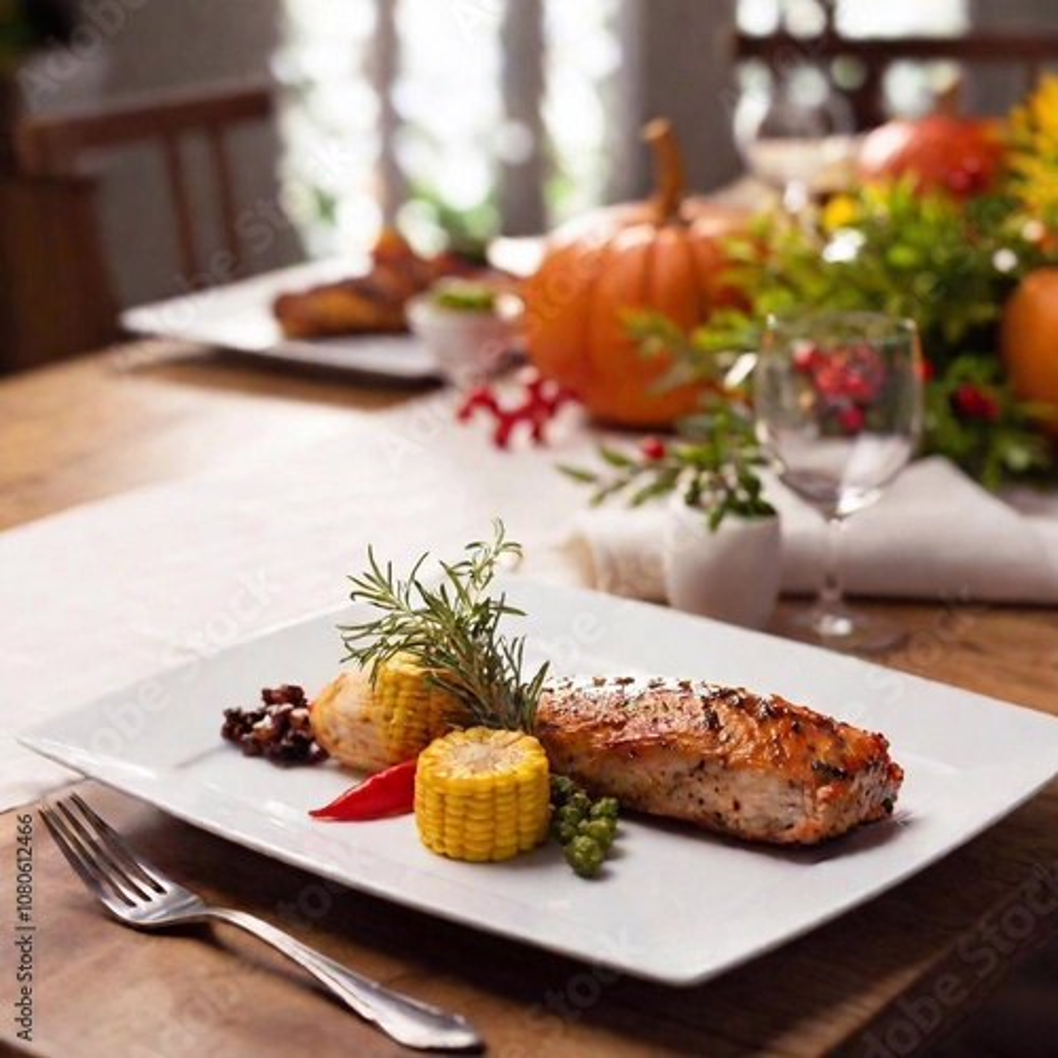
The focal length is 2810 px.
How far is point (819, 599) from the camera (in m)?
1.35
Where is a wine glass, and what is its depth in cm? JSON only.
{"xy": [838, 439], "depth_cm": 128.7}
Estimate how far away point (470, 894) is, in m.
1.02
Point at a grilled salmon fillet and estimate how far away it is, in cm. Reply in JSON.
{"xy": [718, 758], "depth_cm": 104.6}
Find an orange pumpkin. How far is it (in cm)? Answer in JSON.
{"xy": [621, 282], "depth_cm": 164.9}
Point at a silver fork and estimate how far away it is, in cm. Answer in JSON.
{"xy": [180, 908], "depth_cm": 104.7}
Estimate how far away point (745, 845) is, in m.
1.05
